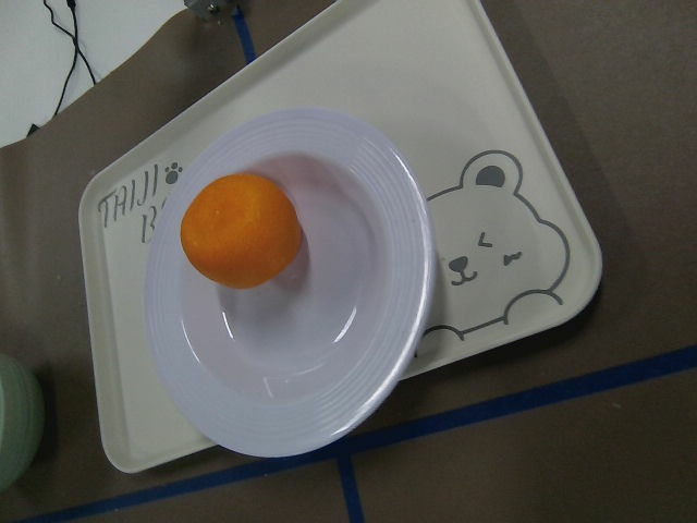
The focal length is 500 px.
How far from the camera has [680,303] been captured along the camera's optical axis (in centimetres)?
23.2

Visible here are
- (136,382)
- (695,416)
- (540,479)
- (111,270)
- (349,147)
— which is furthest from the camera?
(111,270)

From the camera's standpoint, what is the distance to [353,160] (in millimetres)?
282

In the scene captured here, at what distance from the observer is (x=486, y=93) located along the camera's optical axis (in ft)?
0.974

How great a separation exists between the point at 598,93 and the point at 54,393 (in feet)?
1.598

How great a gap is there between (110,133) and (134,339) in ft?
0.662

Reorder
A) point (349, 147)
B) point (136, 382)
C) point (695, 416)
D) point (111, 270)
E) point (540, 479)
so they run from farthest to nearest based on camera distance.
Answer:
point (111, 270)
point (136, 382)
point (349, 147)
point (540, 479)
point (695, 416)

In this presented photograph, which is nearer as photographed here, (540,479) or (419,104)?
(540,479)

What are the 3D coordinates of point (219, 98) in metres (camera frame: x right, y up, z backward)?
(-0.102, 0.127, -0.397)

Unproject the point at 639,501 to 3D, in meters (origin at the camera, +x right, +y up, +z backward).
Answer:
(0.130, -0.108, -0.224)

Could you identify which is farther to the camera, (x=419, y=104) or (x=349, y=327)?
(x=419, y=104)

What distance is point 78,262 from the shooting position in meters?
0.469

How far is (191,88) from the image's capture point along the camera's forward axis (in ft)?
1.384

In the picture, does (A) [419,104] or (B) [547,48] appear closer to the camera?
(B) [547,48]

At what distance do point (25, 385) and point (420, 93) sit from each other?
390 millimetres

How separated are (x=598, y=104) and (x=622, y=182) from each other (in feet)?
0.150

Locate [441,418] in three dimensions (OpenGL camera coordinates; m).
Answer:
(0.051, -0.088, -0.278)

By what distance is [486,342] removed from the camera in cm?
26.7

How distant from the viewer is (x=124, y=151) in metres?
0.457

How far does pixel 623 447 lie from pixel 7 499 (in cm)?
52.3

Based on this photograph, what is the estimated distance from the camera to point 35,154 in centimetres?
54.5

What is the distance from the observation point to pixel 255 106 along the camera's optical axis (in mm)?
380

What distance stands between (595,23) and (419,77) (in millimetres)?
101
